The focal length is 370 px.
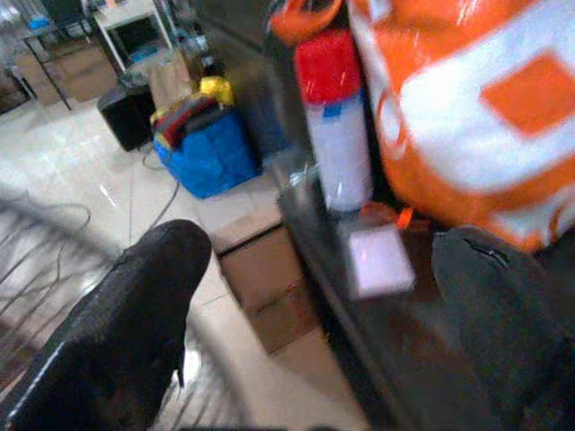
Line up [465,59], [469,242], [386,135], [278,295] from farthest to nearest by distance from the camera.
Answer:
[278,295] → [386,135] → [465,59] → [469,242]

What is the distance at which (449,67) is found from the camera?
25.6cm

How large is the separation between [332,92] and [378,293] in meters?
0.21

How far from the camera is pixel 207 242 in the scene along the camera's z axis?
0.327 ft

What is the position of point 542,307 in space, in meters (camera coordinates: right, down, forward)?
(0.043, 0.016, 0.062)

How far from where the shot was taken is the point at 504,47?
0.24 meters

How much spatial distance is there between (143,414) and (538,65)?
29.5cm

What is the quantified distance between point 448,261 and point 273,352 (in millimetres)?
880

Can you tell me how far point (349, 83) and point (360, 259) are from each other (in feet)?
0.61

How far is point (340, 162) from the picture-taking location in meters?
0.41

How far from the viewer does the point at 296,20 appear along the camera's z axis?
36.7 cm

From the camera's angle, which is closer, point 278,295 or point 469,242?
point 469,242

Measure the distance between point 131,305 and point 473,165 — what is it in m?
0.29

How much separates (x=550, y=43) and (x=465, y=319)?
0.24 metres

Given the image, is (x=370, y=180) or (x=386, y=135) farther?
(x=370, y=180)

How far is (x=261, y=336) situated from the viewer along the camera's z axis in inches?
35.14

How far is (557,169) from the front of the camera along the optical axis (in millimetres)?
280

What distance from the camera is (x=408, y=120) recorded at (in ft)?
0.99

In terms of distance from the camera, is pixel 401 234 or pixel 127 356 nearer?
pixel 127 356

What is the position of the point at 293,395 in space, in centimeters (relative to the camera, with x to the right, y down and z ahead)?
(0.8, 41.1, 83.0)

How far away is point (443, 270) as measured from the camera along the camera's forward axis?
0.311ft

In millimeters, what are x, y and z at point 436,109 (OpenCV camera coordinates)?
(112, -81, 277)

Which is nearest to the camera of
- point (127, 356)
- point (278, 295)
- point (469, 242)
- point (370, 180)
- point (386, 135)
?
point (127, 356)
